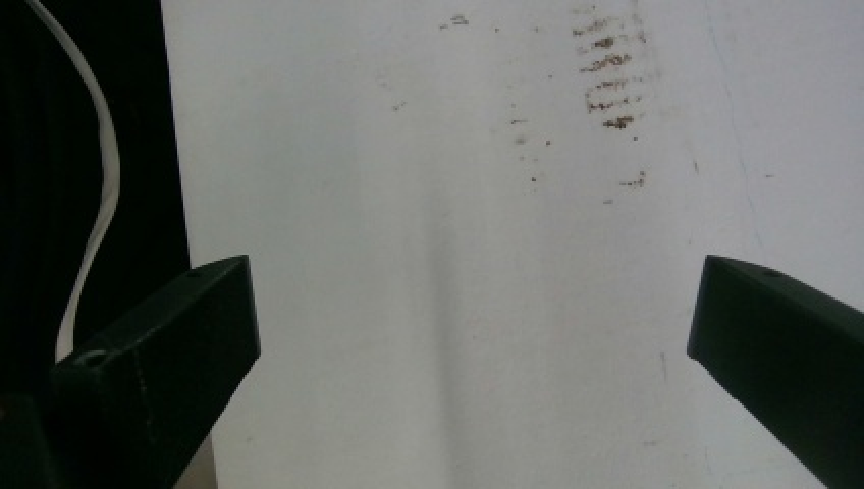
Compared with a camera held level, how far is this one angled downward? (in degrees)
about 86°

